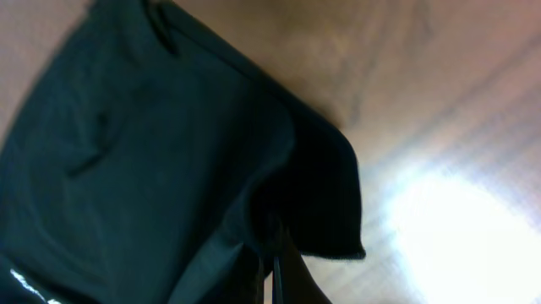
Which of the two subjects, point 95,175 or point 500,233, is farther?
point 95,175

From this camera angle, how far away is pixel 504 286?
208 millimetres

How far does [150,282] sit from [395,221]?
0.271m

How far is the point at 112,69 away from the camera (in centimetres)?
25.4

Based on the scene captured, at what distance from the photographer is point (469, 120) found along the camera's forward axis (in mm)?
187

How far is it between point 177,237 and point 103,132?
5.18 inches

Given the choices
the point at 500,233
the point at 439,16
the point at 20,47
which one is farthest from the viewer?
the point at 20,47

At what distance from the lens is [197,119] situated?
245 mm

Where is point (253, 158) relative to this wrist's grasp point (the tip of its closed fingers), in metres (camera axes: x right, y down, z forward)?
(-0.013, -0.028, 0.146)

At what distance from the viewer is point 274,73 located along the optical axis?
0.712ft

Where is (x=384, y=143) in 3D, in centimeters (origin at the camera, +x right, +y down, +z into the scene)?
(8.8, -0.5, 20.7)

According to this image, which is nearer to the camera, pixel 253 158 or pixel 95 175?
pixel 253 158

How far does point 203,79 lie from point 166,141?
7.1 cm

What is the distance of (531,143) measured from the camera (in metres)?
0.181

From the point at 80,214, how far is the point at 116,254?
0.208ft

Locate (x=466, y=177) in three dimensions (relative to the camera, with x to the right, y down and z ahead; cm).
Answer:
(14.4, 2.0, 19.7)

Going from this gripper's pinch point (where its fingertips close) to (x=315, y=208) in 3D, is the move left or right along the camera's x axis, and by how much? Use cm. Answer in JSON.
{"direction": "right", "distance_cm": 4.1}

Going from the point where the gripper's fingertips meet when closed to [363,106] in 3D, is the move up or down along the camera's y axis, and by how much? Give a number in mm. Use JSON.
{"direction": "up", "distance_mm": 68}

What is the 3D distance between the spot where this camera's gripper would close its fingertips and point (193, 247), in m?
0.214

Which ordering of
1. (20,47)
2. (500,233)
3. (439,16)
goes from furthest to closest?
(20,47) → (500,233) → (439,16)

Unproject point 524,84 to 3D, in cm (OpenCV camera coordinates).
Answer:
(16.4, -4.2, 17.4)

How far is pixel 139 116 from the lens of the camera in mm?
262

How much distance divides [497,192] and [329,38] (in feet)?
0.535

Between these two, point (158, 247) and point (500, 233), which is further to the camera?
point (158, 247)

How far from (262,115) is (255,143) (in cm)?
2.6

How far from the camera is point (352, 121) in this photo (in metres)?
0.210

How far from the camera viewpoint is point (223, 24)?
0.219 m
